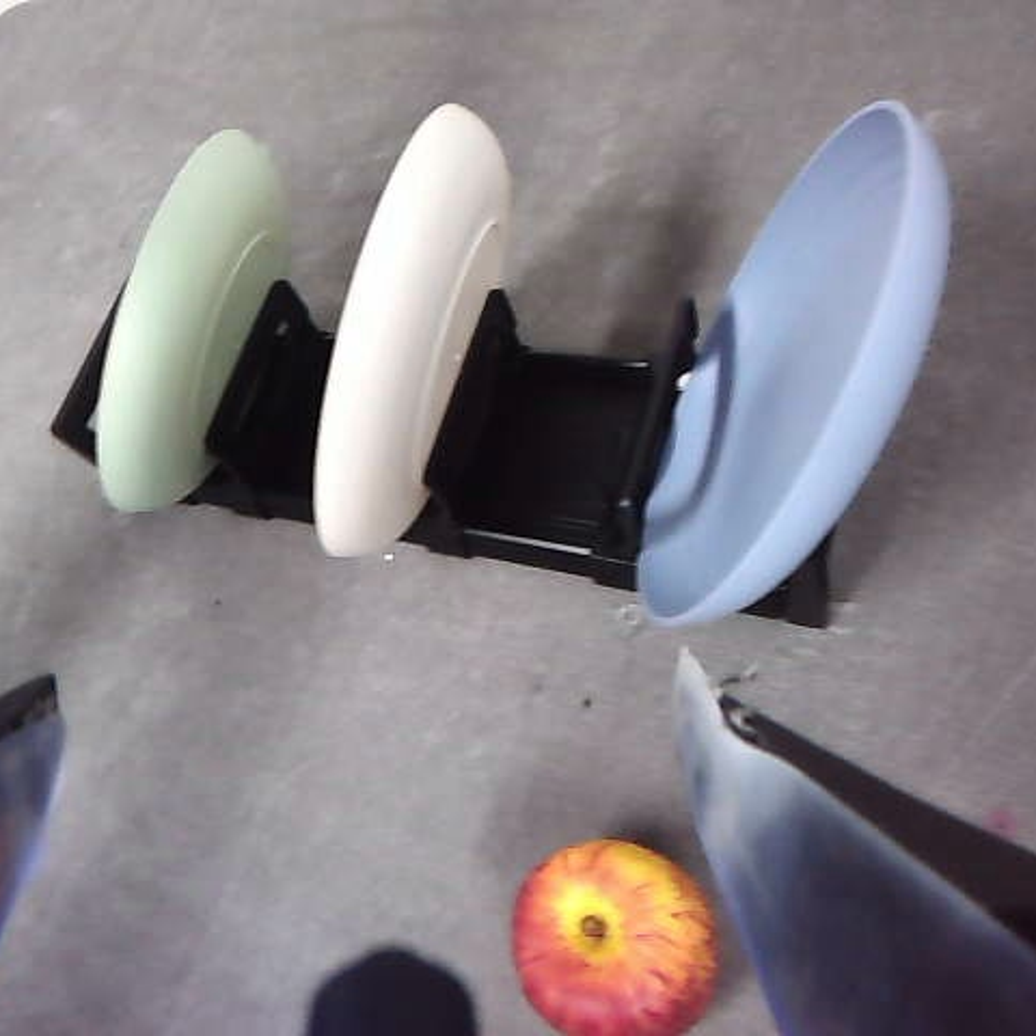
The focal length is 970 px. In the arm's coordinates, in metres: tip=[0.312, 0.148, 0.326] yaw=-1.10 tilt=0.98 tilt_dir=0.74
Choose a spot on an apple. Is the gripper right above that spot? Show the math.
Apple: at (611, 918)
Going straight down, the gripper lands at: (649, 958)
Gap right in the picture ≈ -0.011 m
Gap up in the picture ≈ 0.013 m
Picture right, in the arm's axes = (cos(yaw), sin(yaw)) = (cos(-1.10), sin(-1.10)) = (0.454, -0.891)
Picture up, in the arm's axes = (-sin(yaw), cos(yaw)) = (0.891, 0.454)
Move = gap right · picture right + gap up · picture up = -0.011 · (0.454, -0.891) + 0.013 · (0.891, 0.454) = (0.007, 0.016) m
Target = tip + move = (0.312, 0.148) + (0.007, 0.016) = (0.319, 0.164) m
Length of the move = √(0.007² + 0.016²) = 0.017 m
Lined up (within 0.02 m)? 0.017 < 0.02, so yes
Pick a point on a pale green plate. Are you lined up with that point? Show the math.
Pale green plate: at (214, 249)
Going straight down, the gripper lands at: (649, 958)
Gap right in the picture ≈ -0.131 m
Gap up in the picture ≈ 0.276 m
Picture right, in the arm's axes = (cos(yaw), sin(yaw)) = (cos(-1.10), sin(-1.10)) = (0.454, -0.891)
Picture up, in the arm's axes = (-sin(yaw), cos(yaw)) = (0.891, 0.454)
Move = gap right · picture right + gap up · picture up = -0.131 · (0.454, -0.891) + 0.276 · (0.891, 0.454) = (0.186, 0.242) m
Target = tip + move = (0.312, 0.148) + (0.186, 0.242) = (0.498, 0.390) m
Length of the move = √(0.186² + 0.242²) = 0.305 m
Lined up (within 0.02 m)? 0.305 ≥ 0.02, so no
